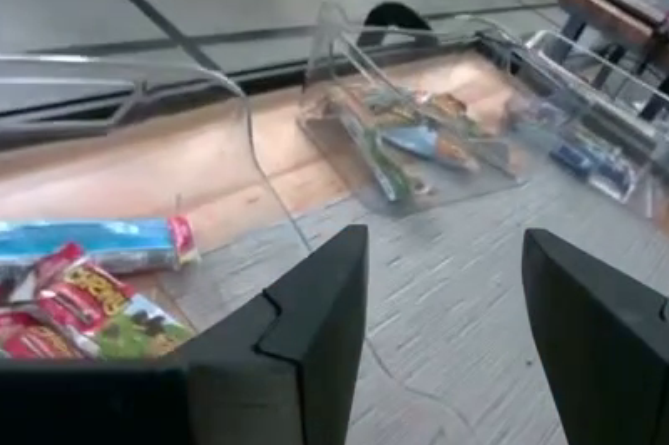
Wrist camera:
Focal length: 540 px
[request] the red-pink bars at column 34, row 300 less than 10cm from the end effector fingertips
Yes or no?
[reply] no
